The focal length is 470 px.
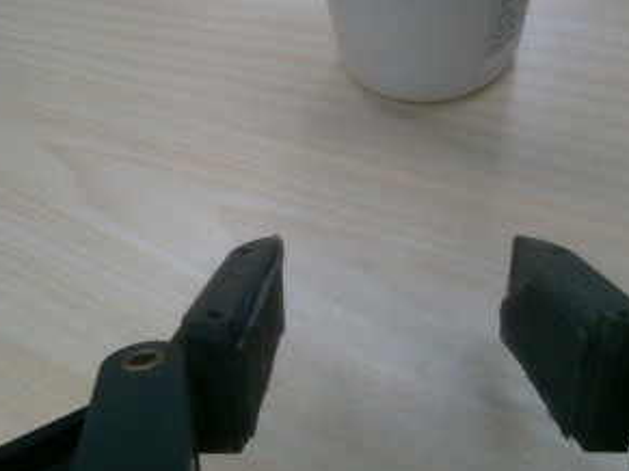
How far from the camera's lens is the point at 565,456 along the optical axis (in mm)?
114

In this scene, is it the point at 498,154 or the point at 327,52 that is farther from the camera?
the point at 327,52

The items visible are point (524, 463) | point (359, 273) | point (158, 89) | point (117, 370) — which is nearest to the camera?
point (117, 370)

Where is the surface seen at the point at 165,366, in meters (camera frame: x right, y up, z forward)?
(-0.020, -0.018, 0.066)

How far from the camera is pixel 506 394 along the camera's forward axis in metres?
0.124

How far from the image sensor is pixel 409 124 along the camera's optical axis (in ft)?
0.566

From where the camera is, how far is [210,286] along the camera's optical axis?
8.2 cm

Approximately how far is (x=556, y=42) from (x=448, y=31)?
6.3cm

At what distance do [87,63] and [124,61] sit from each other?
1.9 centimetres

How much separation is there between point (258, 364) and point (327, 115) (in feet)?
0.410

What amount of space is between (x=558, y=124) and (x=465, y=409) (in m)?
0.104

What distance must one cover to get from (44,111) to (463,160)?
0.595 feet

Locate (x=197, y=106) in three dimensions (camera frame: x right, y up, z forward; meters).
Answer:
(-0.047, 0.053, 0.199)

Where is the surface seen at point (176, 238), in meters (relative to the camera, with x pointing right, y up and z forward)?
(-0.048, -0.001, 0.170)

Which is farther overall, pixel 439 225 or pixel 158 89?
pixel 158 89

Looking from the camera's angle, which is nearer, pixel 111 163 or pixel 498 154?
pixel 498 154

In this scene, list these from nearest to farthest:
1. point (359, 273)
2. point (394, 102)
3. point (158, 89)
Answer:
point (359, 273)
point (394, 102)
point (158, 89)

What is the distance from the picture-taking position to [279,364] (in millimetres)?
141

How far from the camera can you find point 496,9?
0.139m

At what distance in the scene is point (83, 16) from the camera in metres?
0.244

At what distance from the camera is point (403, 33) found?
5.83 inches

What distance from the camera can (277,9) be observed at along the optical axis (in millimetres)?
218

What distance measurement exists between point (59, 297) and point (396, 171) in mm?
125
